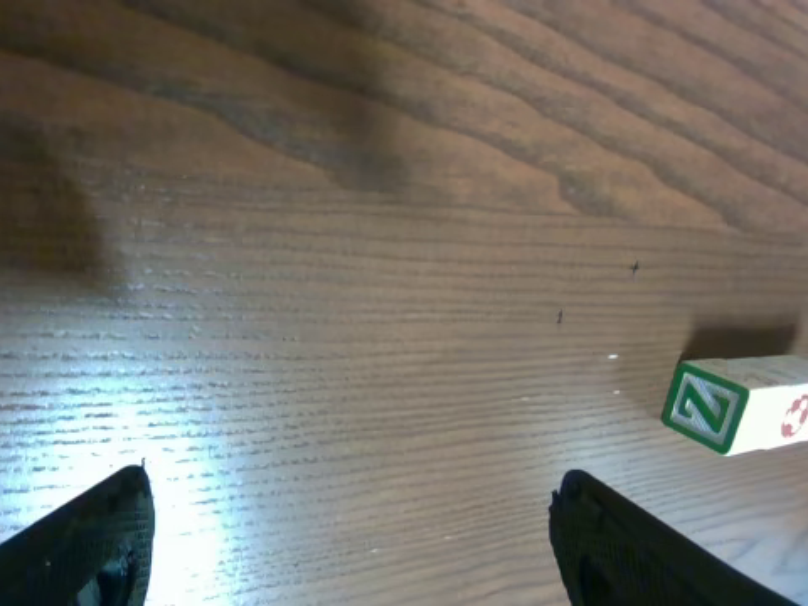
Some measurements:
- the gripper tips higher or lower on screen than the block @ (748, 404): lower
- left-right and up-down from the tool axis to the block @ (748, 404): right 153 mm, then down 55 mm
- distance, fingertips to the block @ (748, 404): 191 mm
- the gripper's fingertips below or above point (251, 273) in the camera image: below
